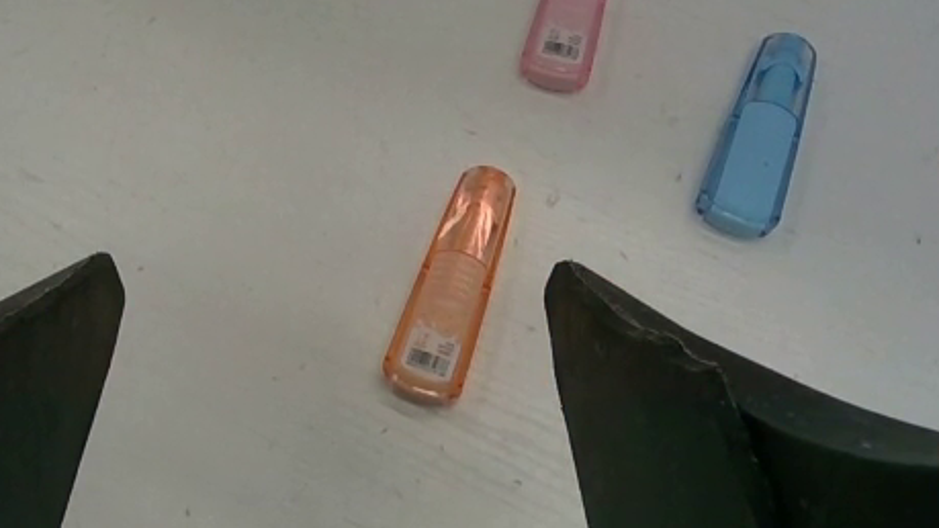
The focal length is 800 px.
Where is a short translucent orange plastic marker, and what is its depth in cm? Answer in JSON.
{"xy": [430, 355], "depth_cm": 25.7}
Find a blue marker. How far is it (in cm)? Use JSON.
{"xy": [743, 191], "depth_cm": 27.3}
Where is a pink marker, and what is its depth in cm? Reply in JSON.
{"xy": [565, 25], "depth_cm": 30.6}
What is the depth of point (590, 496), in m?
0.124
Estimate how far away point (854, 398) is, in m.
0.255
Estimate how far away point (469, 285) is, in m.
0.266
